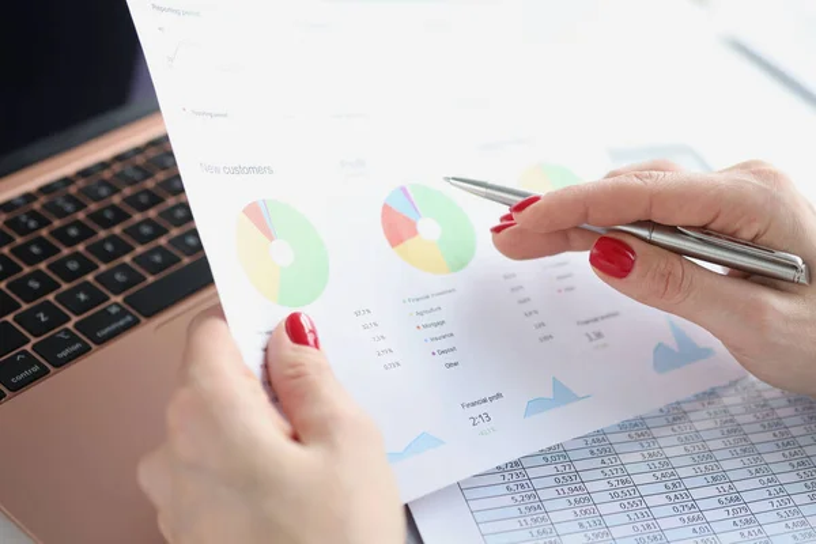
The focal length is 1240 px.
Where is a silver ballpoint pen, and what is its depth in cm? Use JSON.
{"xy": [676, 240], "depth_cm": 40.6}
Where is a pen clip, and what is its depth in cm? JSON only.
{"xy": [745, 248], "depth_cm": 40.5}
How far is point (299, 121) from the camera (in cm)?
40.9
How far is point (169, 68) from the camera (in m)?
0.377
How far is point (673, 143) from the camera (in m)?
0.510
